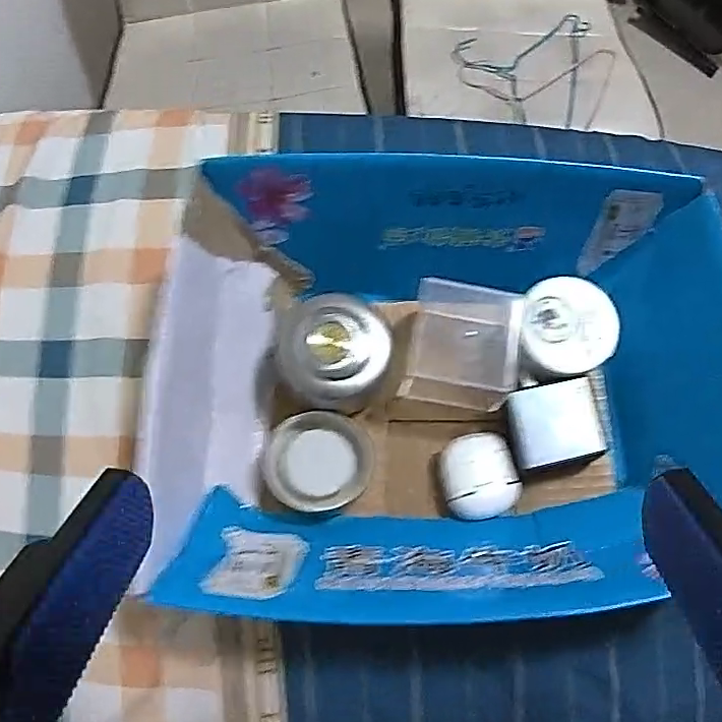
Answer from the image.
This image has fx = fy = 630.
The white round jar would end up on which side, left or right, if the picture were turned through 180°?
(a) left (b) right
a
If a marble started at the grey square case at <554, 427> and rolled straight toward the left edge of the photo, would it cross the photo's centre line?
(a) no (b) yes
b
